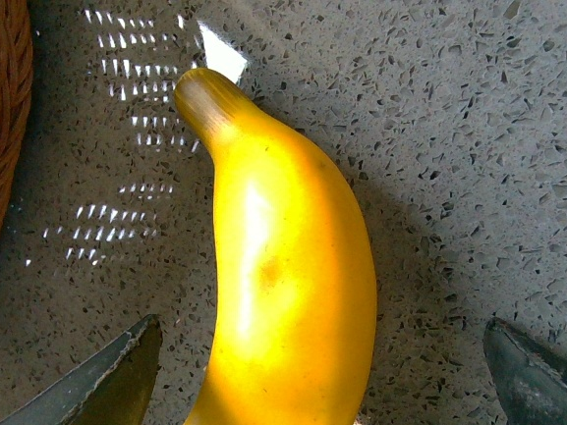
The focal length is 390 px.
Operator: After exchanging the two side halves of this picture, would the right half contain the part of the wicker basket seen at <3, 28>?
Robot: yes
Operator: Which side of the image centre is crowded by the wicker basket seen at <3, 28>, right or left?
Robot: left
